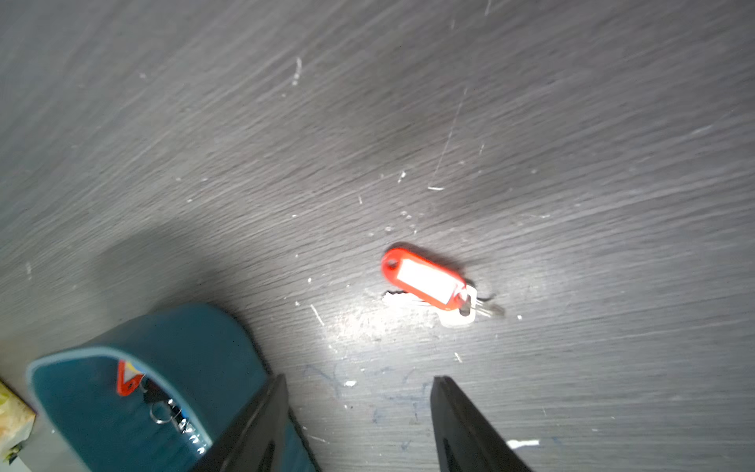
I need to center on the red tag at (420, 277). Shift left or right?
right
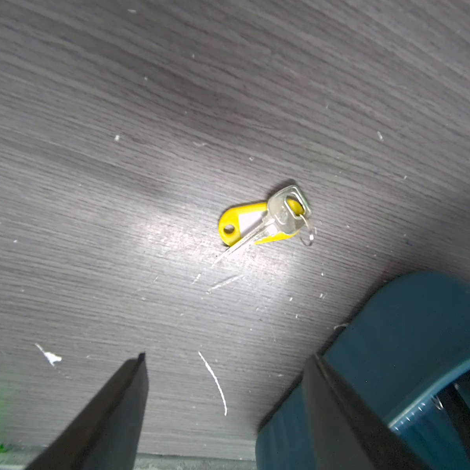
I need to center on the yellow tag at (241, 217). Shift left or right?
right
